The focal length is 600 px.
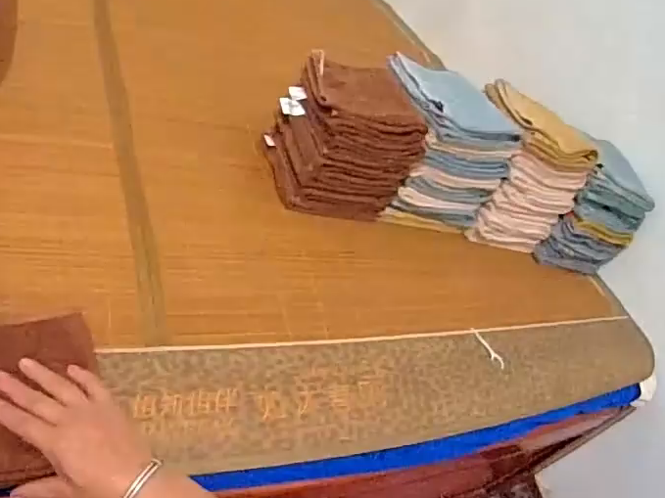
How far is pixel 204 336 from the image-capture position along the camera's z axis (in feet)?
1.925

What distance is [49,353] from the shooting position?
0.467 m

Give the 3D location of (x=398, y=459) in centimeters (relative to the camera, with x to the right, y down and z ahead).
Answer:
(7.9, 23.1, 63.8)

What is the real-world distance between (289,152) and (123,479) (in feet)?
1.633

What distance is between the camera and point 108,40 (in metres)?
0.851

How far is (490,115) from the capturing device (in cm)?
85.0

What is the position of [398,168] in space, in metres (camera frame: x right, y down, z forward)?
(0.089, -0.105, 0.790)

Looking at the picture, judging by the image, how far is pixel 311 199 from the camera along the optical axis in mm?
769

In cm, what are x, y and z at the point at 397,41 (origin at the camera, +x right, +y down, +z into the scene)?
(18.0, -52.4, 147.0)

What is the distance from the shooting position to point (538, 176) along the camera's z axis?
0.893 meters

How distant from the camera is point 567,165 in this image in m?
0.887

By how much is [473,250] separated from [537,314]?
5.55 inches

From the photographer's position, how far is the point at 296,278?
0.687m

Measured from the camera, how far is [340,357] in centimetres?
65.2
